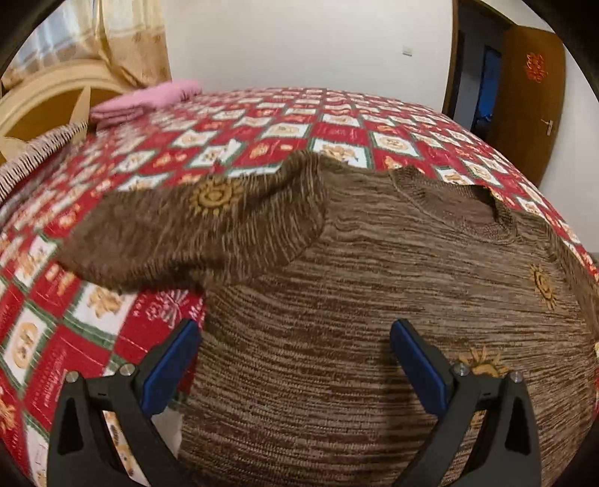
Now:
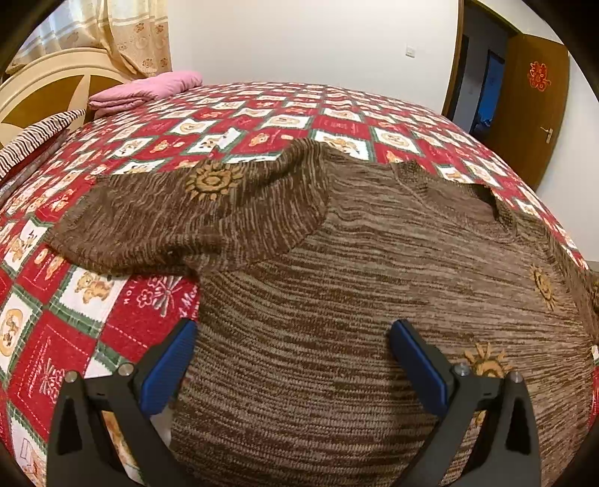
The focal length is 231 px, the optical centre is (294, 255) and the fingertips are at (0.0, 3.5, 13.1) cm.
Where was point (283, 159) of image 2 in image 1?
[282, 173]
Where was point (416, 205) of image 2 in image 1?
[413, 212]
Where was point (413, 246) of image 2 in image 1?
[409, 254]
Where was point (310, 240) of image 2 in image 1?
[308, 252]
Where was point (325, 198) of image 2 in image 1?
[323, 210]
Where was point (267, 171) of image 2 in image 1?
[267, 185]
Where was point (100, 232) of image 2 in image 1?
[109, 248]
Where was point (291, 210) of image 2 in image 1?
[290, 223]
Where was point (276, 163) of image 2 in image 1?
[275, 176]
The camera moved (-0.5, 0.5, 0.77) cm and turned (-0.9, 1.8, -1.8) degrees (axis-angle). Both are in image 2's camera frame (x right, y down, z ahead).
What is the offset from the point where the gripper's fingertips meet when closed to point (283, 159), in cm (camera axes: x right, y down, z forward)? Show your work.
Same point in image 1: (282, 173)
Lens distortion: small
Without the rotation = (282, 173) rotated by (0.9, -1.8, 1.8) degrees = (277, 168)
Disparity in y = 168 - 159 = 9 px, too small to triangulate
Estimated depth ≈ 18.9 cm
Right of the camera ≈ -0.9 cm
Down from the camera ≈ -8.3 cm
Offset = (right, down, depth) - fingertips = (-0.9, -8.3, 18.9) - (0.0, 3.5, 13.1) = (-0.9, -11.8, 5.8) cm
Would the fingertips close on that exact spot? no
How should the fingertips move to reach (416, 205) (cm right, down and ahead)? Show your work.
Same point in image 1: (413, 212)
Lens distortion: too large to triangulate
Estimated depth ≈ 17.3 cm
Right of the camera ≈ 10.4 cm
Down from the camera ≈ -4.2 cm
Offset = (right, down, depth) - fingertips = (10.4, -4.2, 17.3) - (0.0, 3.5, 13.1) = (10.4, -7.7, 4.2) cm
Would the fingertips close on that exact spot? no
